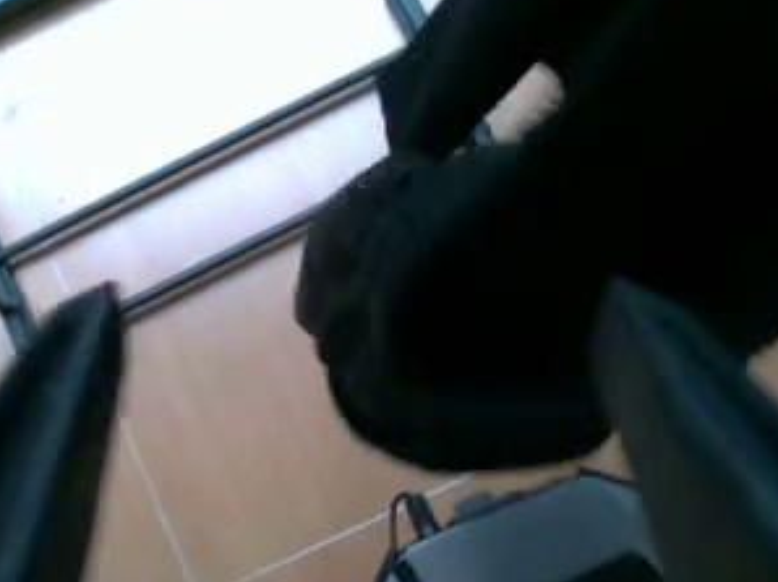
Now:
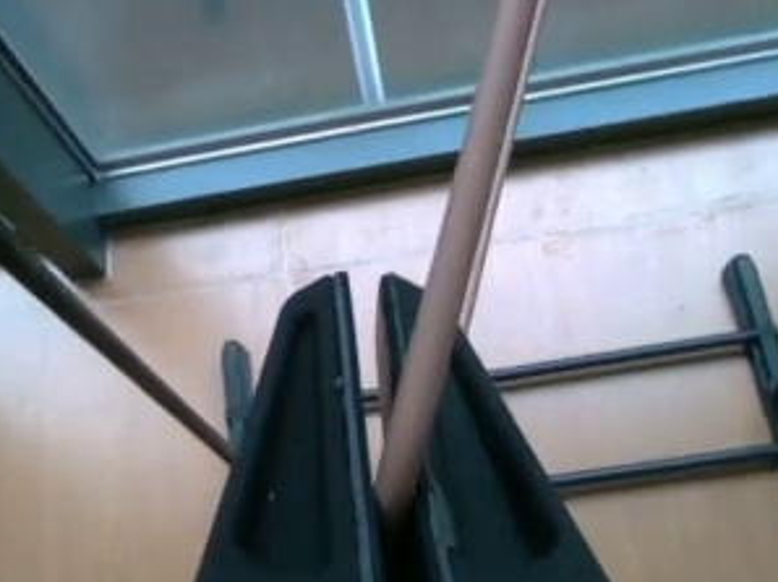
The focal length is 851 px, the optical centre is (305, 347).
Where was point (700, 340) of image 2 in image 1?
[379, 62]
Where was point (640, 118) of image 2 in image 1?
out of view
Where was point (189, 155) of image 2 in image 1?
out of view
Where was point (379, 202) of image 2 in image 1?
[65, 16]
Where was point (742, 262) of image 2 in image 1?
out of view
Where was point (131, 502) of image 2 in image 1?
out of view
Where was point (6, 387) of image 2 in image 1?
out of view
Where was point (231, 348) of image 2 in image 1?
out of view
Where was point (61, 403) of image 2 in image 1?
out of view
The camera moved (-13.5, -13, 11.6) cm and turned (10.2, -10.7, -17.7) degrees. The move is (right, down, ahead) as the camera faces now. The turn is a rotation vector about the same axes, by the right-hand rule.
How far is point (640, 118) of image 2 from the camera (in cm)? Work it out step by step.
In image 1: out of view, so can't triangulate
Depth ~ 167.5 cm
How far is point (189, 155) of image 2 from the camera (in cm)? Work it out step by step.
In image 1: out of view, so can't triangulate
Depth ~ 187.2 cm
